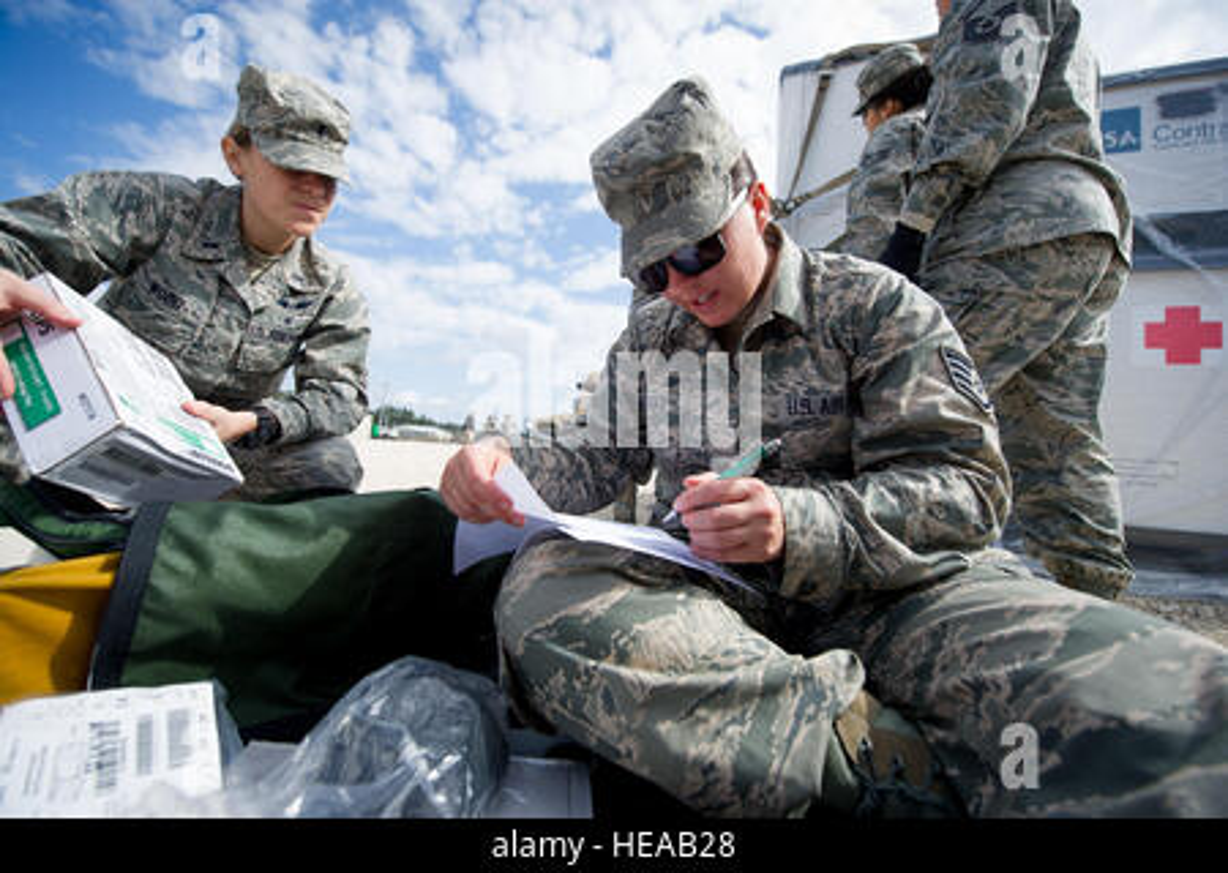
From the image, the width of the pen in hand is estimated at 13 millimetres.
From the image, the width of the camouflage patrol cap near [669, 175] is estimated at 158 millimetres.
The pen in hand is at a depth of 706 millimetres.
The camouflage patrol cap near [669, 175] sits 813 millimetres from the camera.
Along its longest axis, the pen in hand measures 133 millimetres.
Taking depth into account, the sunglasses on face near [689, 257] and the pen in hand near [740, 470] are 250 millimetres apart.
